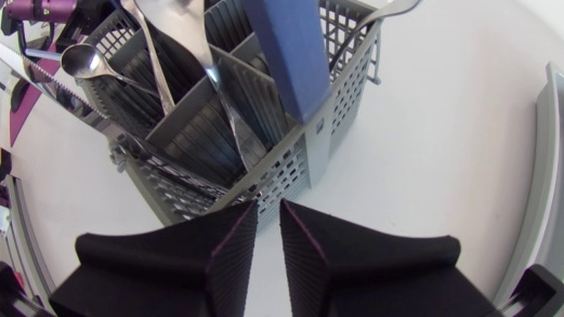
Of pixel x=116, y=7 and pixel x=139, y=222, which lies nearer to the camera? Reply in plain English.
Pixel x=116, y=7 and pixel x=139, y=222 differ in depth, and the closer of them is pixel x=116, y=7.
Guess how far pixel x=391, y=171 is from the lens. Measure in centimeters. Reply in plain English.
In this image, the depth of pixel x=391, y=171 is roughly 19.8 centimeters.
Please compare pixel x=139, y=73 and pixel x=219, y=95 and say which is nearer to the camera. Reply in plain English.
Comparing how far pixel x=139, y=73 and pixel x=219, y=95 are from the camera, the nearer is pixel x=219, y=95.
